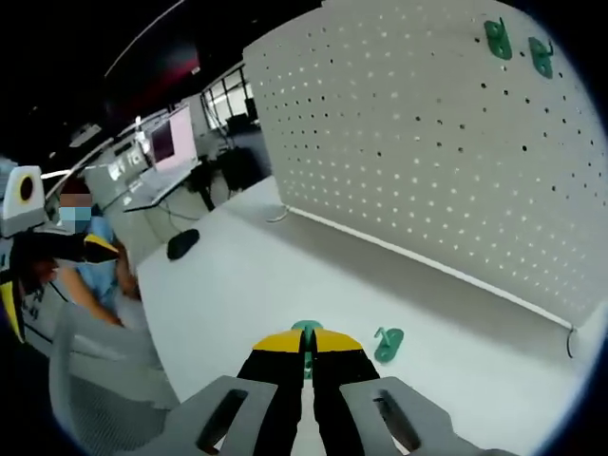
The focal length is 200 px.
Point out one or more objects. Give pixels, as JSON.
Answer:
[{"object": "small green plastic hook", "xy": [306, 332]}]

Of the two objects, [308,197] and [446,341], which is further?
[308,197]

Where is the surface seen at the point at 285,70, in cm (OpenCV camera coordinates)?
(-3.4, -25.4, 23.3)

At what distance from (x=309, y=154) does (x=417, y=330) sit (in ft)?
1.004

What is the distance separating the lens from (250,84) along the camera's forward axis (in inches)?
11.58

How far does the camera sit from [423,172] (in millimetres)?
204

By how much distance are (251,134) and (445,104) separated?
2574 mm

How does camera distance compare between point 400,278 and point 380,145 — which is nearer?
point 380,145

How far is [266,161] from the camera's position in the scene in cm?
243.2

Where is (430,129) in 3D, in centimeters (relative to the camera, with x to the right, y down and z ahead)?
(13.3, -11.5, 16.6)

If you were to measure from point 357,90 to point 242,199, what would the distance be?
0.454 meters

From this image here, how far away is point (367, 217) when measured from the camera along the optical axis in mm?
312

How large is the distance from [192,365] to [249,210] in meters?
0.387

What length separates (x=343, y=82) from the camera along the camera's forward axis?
7.73 inches

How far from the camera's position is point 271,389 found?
51mm

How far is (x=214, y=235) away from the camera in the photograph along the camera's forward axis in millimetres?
442

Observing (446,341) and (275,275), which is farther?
(275,275)

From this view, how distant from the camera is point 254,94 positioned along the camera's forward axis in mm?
307
